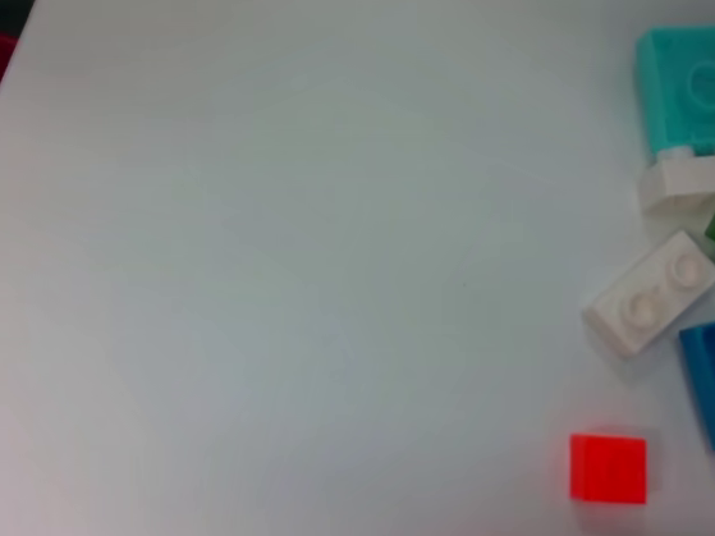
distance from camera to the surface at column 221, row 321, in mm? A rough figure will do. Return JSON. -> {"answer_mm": 198}
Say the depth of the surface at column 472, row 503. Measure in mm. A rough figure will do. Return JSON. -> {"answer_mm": 195}
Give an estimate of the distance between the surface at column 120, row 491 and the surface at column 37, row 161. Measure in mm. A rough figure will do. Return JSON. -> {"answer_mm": 87}
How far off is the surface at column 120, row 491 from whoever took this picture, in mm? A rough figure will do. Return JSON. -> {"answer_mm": 189}
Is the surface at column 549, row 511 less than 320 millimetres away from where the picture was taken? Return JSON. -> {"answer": true}
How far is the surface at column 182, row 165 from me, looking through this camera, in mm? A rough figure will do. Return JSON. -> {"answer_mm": 206}
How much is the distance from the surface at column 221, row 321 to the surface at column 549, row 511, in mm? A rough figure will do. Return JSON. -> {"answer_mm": 95}
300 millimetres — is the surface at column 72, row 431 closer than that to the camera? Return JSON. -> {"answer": true}
